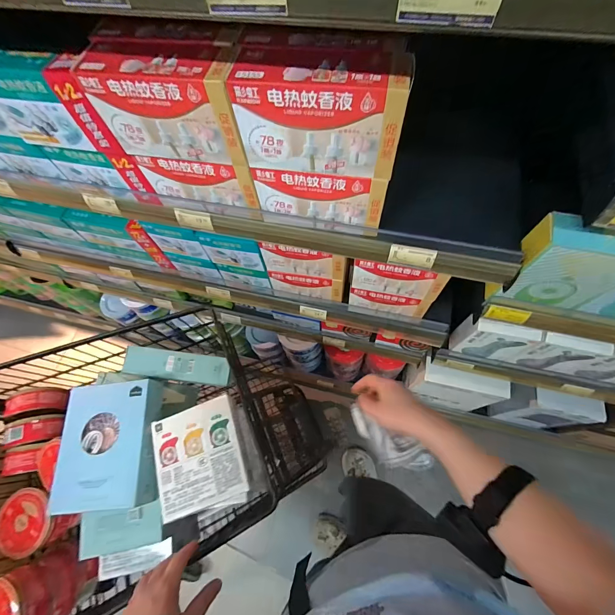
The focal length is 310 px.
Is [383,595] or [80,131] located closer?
[383,595]

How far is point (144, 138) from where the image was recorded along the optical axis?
404 millimetres

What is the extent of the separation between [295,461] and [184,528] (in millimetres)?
744

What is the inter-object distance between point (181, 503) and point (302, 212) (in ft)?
1.489

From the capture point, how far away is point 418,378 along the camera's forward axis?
1.091 m

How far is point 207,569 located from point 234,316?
40.00 inches

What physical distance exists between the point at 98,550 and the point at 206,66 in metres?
0.680

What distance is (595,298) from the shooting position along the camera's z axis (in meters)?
0.474

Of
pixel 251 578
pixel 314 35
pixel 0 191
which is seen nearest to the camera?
pixel 314 35

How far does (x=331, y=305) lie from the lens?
29.00 inches

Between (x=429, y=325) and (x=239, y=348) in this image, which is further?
(x=239, y=348)

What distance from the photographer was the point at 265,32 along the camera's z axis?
0.347 m

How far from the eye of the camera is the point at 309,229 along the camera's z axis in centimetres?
49.5

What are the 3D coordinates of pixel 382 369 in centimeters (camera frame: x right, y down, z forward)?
(26.4, 21.8, 108.3)

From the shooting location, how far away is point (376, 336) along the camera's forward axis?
889mm

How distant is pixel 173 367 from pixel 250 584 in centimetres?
114.2

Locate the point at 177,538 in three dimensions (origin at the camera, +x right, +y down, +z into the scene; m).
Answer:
(-0.221, 0.392, 0.525)

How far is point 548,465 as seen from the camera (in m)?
1.407

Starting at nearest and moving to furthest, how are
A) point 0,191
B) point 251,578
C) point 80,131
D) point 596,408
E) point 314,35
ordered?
point 314,35 → point 80,131 → point 0,191 → point 596,408 → point 251,578

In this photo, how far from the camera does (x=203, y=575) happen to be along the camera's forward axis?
3.889 feet

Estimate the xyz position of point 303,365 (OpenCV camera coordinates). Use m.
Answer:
(-0.015, 0.241, 1.285)

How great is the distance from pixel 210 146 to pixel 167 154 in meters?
0.081

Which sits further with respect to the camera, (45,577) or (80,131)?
(45,577)
